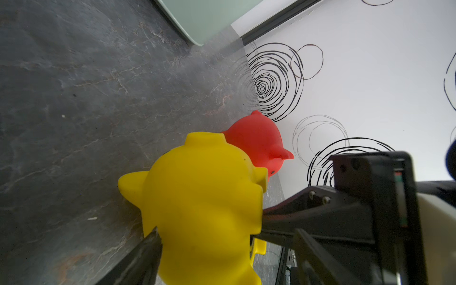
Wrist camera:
the red piggy bank at (254, 134) side relative to gripper (left/right): right
the red piggy bank at (254, 134) approach depth from fingertips (metres): 0.180
